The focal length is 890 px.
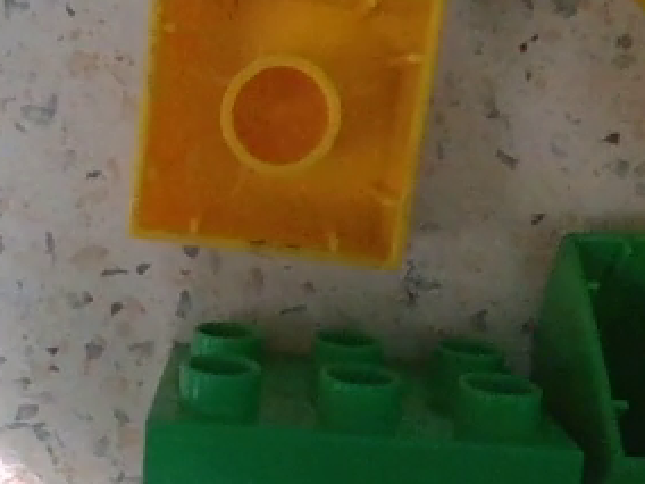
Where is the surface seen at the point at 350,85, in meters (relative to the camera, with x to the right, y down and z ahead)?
(0.003, -0.018, 0.103)

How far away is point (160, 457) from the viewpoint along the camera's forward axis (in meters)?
0.096

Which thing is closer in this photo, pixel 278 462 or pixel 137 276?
pixel 278 462

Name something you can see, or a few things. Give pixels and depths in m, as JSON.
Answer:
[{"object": "upturned yellow brick", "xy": [282, 107], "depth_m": 0.103}, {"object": "studded green brick", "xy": [357, 466], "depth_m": 0.097}]

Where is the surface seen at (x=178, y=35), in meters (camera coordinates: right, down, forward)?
(-0.016, -0.023, 0.099)

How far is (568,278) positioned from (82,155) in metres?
0.066

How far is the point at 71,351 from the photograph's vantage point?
0.410ft

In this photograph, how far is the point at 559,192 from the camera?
12.6cm

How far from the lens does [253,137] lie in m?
0.103

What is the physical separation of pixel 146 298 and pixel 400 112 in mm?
46

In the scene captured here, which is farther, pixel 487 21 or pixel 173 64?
pixel 487 21

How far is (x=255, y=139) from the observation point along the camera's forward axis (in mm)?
103

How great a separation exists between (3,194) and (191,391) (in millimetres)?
44

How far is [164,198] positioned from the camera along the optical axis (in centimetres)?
10.1

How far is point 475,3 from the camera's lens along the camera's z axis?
0.399 ft

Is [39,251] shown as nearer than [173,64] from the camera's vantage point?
No

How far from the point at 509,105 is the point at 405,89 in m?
0.027

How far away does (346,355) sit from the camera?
0.376 ft
